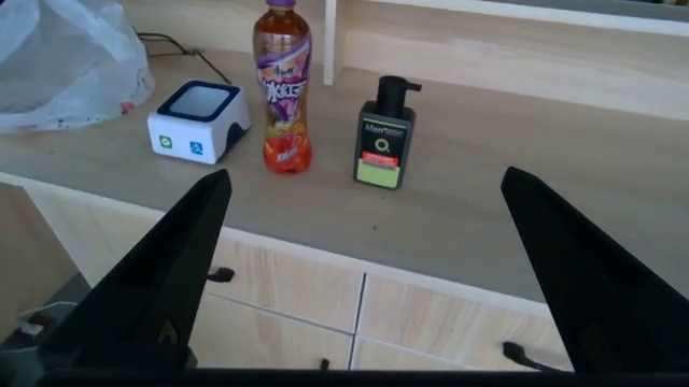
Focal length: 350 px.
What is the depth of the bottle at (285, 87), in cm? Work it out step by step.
True span ≈ 5.0 cm
Edges: (261, 87), (307, 87)
Span in pixels = 307 − 261 = 46 px
Depth = focal length × true span ÷ span in pixels = 350 × 5.0 ÷ 46 = 38.0 cm
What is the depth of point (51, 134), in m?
0.49
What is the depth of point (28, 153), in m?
0.46
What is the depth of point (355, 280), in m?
0.39
